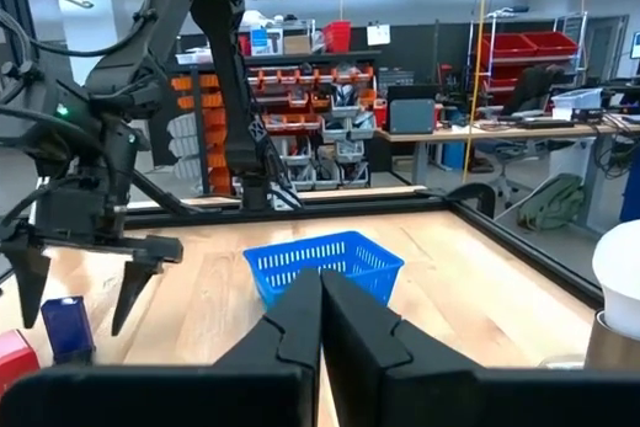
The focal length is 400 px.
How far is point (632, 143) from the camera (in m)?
2.410
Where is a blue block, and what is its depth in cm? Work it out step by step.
Location: (68, 327)
Edges: (48, 336), (88, 326)
Size in the image = √((88 − 48)² + (336 − 326)²) = 41 px
Real size ≈ 3.6 cm
Depth = focal length × real size / size in the image = 400 × 3.6 / 41 = 35.1 cm
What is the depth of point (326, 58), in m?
2.028
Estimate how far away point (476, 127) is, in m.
2.224
